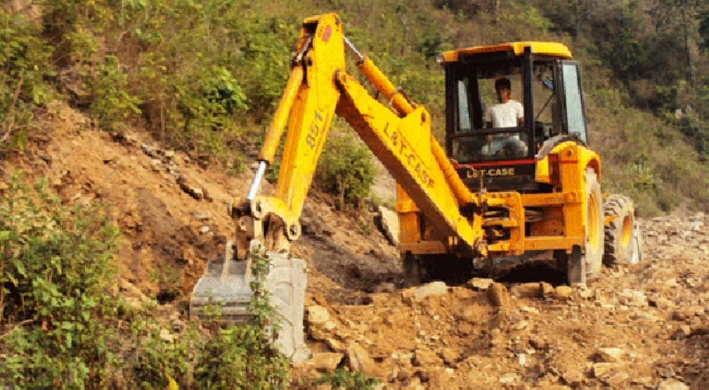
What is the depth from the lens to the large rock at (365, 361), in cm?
717.2
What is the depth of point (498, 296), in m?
8.742
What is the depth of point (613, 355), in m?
7.559
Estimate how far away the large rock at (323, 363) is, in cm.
692.2
